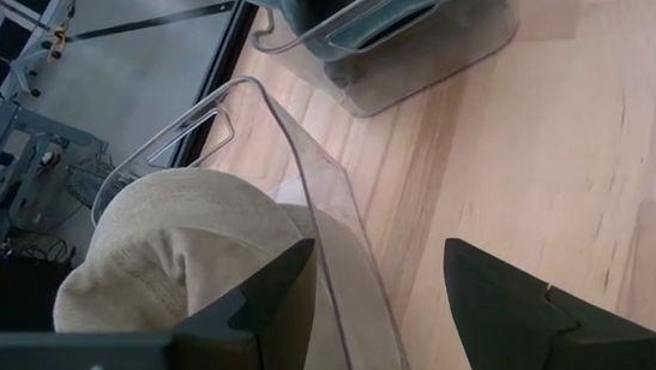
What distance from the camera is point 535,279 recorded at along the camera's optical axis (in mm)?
76

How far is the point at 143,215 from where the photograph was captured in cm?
22.5

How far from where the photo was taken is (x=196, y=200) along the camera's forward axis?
0.765ft

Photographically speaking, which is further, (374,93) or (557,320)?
(374,93)

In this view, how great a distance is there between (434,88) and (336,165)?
97mm

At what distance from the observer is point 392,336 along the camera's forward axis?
9.33 inches

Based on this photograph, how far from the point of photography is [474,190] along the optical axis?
24.8 centimetres

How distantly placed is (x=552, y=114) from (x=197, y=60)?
227.1cm

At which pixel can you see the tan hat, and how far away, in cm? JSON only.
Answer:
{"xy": [166, 254], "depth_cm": 18.1}

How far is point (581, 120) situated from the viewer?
22.7cm

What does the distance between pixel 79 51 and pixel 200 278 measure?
388.2 centimetres

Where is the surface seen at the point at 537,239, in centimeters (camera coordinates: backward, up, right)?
(-21.8, -3.2, 12.2)

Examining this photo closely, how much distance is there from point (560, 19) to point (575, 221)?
0.466 feet

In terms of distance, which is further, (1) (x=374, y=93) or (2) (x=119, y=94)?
(2) (x=119, y=94)

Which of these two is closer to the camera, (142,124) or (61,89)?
(142,124)

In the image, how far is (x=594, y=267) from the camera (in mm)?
198

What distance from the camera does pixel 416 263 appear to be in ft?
0.83

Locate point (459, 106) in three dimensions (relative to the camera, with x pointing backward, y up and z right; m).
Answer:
(-0.276, 0.057, 0.095)
